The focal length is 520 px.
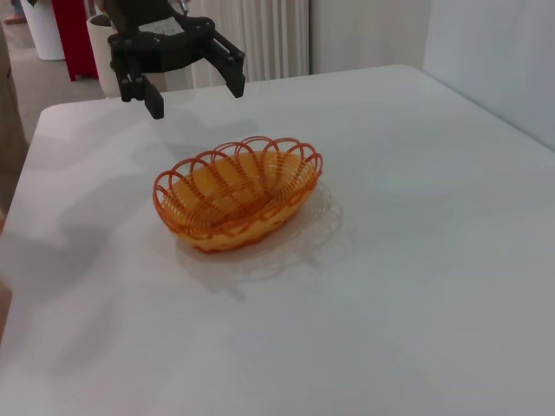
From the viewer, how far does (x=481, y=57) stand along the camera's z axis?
0.69m

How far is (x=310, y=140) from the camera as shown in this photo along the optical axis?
0.64 m

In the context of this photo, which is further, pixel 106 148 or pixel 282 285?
pixel 106 148

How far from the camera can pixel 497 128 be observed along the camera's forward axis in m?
0.64

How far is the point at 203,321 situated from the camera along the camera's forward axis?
380 mm

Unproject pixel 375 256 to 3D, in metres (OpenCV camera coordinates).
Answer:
(0.077, 0.039, 0.437)

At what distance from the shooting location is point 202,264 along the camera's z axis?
17.19 inches

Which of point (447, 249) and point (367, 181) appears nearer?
point (447, 249)

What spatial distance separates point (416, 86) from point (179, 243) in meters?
0.48

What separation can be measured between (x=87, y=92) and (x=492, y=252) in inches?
94.00

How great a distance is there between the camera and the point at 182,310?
390 mm

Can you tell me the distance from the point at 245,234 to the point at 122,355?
13.8cm

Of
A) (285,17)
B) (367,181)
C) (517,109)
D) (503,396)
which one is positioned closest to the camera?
(503,396)

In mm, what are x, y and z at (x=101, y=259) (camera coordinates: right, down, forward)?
(-154, 43, 448)

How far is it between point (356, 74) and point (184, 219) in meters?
0.48

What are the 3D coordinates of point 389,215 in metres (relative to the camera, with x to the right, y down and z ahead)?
(0.099, 0.006, 0.488)

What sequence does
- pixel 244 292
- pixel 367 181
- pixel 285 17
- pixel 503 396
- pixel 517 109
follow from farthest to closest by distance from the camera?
pixel 285 17
pixel 517 109
pixel 367 181
pixel 244 292
pixel 503 396

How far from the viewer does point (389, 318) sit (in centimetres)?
37.5

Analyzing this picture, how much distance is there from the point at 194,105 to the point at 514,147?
16.76 inches

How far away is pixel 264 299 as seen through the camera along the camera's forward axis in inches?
15.63

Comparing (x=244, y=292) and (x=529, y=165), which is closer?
(x=244, y=292)

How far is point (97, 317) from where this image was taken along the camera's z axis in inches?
15.29

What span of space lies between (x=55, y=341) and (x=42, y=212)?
188 millimetres
